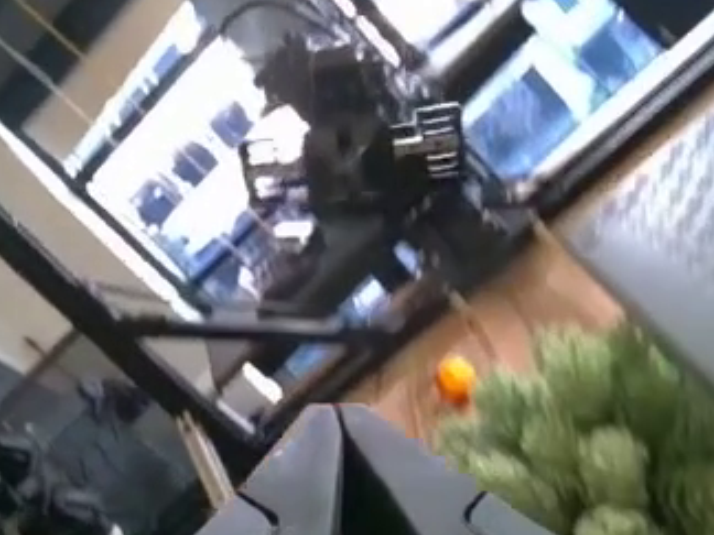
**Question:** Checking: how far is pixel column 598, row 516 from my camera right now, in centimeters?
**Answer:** It's roughly 18.5 centimeters from the lens.

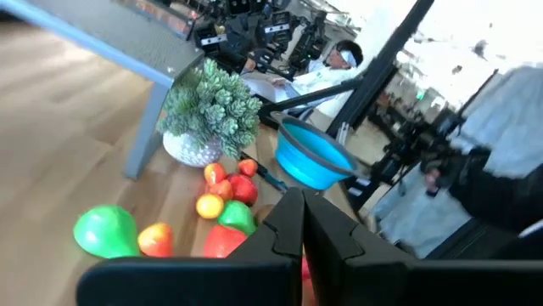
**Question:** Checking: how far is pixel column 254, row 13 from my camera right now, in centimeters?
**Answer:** It's roughly 47.5 centimeters from the lens.

